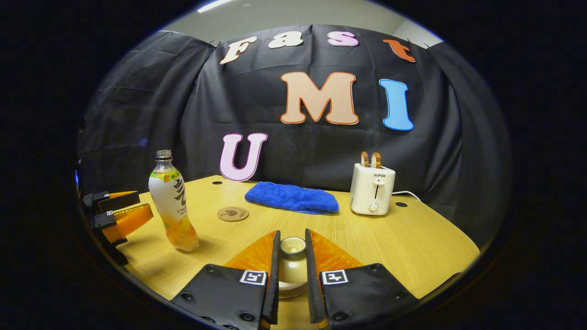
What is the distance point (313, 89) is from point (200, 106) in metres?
0.970

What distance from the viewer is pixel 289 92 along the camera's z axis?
71.1 centimetres

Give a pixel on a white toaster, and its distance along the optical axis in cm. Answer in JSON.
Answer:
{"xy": [372, 189], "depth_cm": 40.7}

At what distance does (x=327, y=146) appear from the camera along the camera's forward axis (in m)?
0.716

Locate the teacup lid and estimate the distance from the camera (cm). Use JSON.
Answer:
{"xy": [293, 246], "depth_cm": 11.8}

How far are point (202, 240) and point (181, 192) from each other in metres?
0.153

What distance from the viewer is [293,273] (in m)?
0.087

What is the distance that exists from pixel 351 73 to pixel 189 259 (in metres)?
1.033

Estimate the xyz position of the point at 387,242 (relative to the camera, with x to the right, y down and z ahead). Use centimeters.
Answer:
(22.3, 20.0, 25.7)

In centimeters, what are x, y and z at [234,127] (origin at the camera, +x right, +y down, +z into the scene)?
(-39.9, -31.0, 86.8)

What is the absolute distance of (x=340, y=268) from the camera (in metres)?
0.071

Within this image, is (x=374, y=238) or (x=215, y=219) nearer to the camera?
(x=374, y=238)

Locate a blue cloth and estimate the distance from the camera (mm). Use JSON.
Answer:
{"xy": [291, 198], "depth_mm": 522}

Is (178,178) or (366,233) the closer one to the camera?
(178,178)

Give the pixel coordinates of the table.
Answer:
(412, 243)

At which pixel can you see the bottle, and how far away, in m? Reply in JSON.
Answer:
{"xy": [173, 204], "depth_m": 0.161}

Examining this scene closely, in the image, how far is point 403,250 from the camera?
20.8cm

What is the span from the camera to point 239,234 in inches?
11.65

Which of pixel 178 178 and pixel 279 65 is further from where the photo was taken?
pixel 279 65

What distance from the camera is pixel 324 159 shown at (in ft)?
2.413

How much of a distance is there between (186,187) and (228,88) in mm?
837

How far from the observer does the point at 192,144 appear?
1030mm
